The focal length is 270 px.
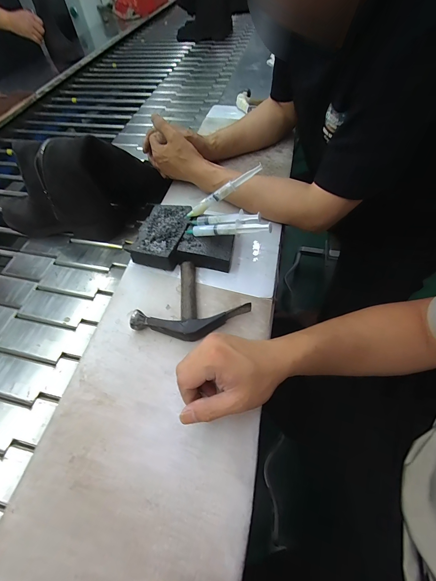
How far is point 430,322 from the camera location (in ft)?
1.136

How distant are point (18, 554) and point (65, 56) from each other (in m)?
1.735

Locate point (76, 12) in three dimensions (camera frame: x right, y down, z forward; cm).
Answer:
(-81.2, -160.3, 157.4)

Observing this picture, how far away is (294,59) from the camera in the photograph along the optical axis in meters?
0.463

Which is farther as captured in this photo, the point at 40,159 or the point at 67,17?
the point at 67,17

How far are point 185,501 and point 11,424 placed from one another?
0.280m

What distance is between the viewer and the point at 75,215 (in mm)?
551

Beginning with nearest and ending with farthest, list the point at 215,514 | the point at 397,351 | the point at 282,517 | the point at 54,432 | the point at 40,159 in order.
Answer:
the point at 215,514
the point at 54,432
the point at 397,351
the point at 40,159
the point at 282,517

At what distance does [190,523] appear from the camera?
278 mm

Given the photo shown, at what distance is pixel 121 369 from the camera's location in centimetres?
37.0

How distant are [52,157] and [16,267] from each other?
24.1 cm

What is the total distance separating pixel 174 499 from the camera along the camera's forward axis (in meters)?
0.290

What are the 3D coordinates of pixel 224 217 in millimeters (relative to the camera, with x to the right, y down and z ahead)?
(10, -120, 448)

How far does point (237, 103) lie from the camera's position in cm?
81.8

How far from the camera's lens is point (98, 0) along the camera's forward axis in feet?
5.470

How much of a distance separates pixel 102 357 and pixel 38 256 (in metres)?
0.342

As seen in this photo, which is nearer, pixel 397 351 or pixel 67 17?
pixel 397 351

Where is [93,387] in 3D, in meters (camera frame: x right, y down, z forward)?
(-0.162, 0.126, 0.357)

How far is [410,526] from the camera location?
0.308 metres

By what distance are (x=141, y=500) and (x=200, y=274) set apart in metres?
0.305

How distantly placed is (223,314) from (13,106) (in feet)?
3.752

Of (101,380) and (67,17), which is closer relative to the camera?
(101,380)

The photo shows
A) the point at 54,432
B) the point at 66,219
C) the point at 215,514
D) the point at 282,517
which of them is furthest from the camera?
the point at 282,517
